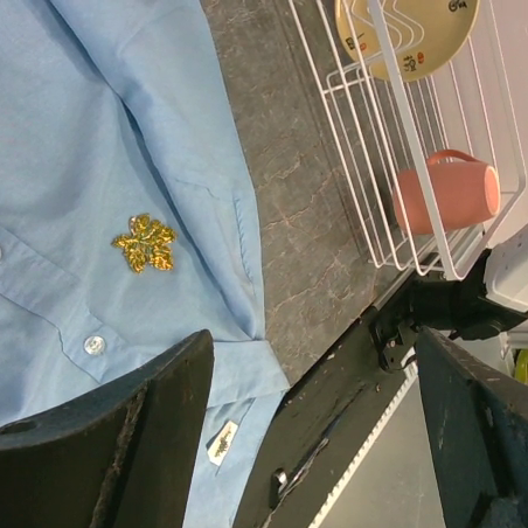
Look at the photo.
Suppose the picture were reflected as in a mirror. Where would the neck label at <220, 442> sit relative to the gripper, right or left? Right
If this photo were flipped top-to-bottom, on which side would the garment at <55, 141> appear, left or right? Left
